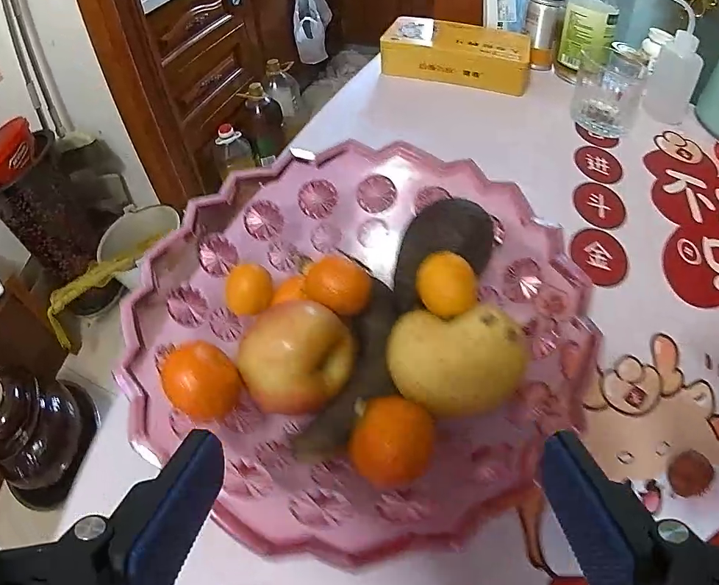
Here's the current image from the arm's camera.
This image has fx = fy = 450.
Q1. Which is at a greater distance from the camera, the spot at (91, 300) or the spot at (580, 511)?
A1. the spot at (91, 300)

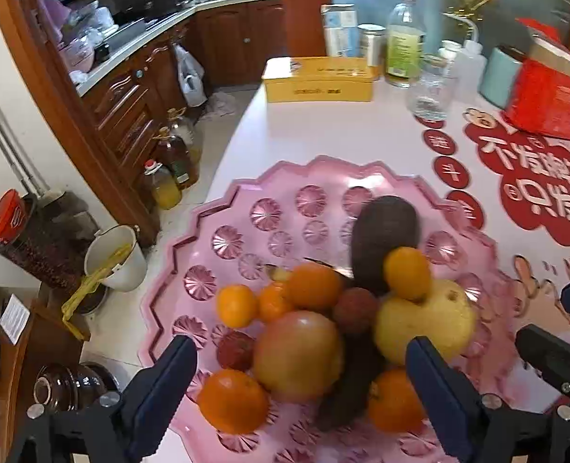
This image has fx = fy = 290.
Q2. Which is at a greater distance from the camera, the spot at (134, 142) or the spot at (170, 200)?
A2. the spot at (170, 200)

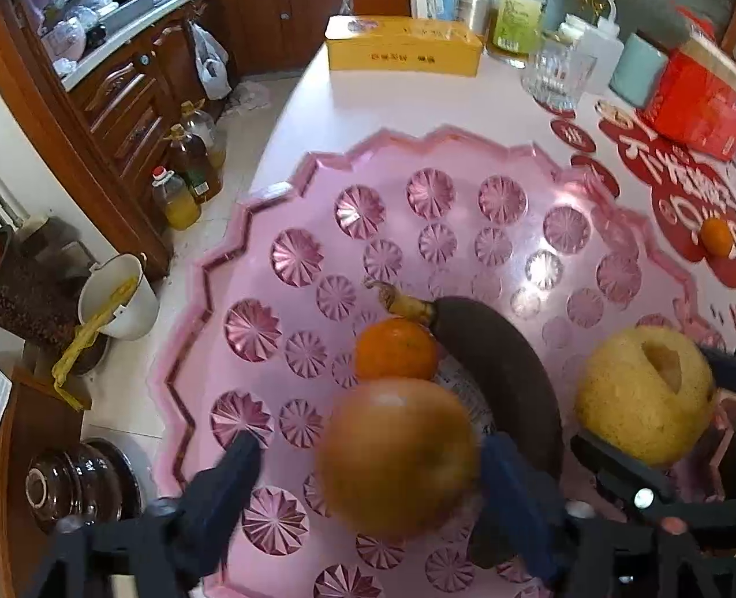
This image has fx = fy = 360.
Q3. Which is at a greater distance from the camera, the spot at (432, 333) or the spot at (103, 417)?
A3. the spot at (103, 417)

